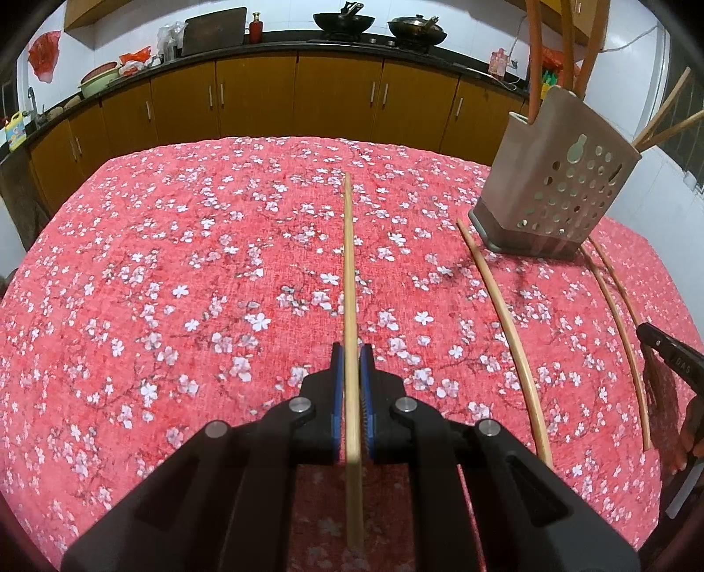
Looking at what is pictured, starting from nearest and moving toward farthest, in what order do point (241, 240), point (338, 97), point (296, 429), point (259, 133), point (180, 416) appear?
1. point (296, 429)
2. point (180, 416)
3. point (241, 240)
4. point (338, 97)
5. point (259, 133)

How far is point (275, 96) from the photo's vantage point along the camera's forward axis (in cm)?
96.8

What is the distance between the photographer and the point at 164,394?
0.334 feet

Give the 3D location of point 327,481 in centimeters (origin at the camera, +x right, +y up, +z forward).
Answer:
(-1.0, -8.1, 9.1)

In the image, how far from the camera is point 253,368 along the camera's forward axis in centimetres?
11.9

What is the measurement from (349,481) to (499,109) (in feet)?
5.166

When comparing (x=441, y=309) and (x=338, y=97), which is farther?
(x=338, y=97)

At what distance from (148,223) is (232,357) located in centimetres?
15.1

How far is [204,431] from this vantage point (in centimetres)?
6.1

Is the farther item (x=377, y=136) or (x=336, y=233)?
(x=377, y=136)

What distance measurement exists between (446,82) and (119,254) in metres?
1.378

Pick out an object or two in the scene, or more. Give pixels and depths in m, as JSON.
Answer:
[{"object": "pale bamboo chopstick", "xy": [349, 264], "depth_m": 0.157}, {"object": "grey perforated utensil holder", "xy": [555, 189], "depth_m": 0.149}, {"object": "red flowered tablecloth", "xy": [176, 273], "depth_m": 0.147}]

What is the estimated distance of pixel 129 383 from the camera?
3.92 inches

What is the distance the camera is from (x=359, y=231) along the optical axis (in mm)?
191

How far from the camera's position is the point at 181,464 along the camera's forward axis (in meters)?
0.048

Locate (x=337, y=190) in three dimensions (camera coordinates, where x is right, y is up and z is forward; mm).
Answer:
(-11, 83, 222)

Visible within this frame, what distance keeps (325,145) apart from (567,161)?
0.812 ft

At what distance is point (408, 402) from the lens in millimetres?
78
